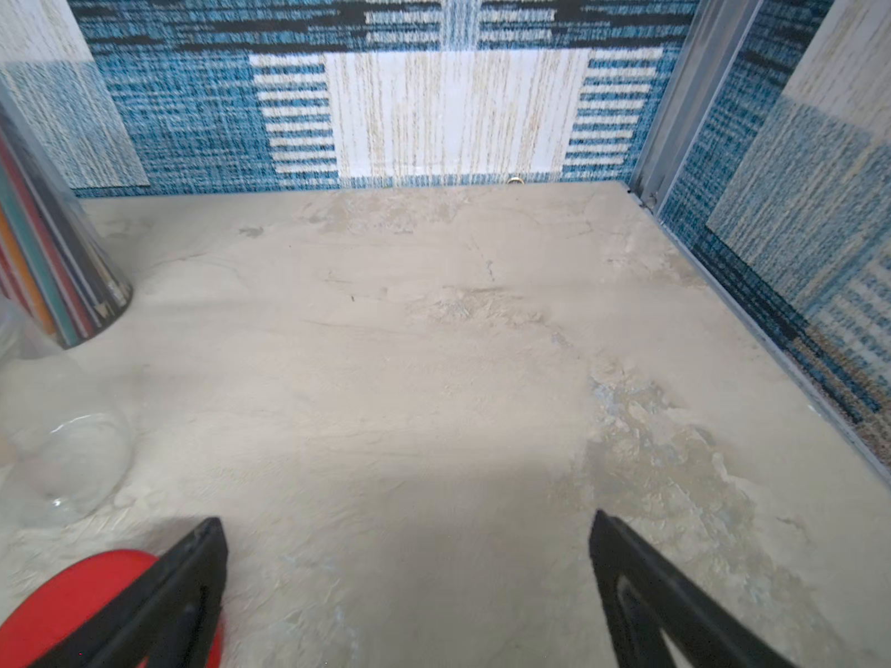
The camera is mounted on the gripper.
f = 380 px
To be level with the red lid at pixel (73, 607), the gripper must still advance 0.018 m.
To bring the tool in line with the red lid at pixel (73, 607), nudge it left.
The up/down move of the end effector in its own frame that lines it up with the red lid at pixel (73, 607) is 0.060 m down.
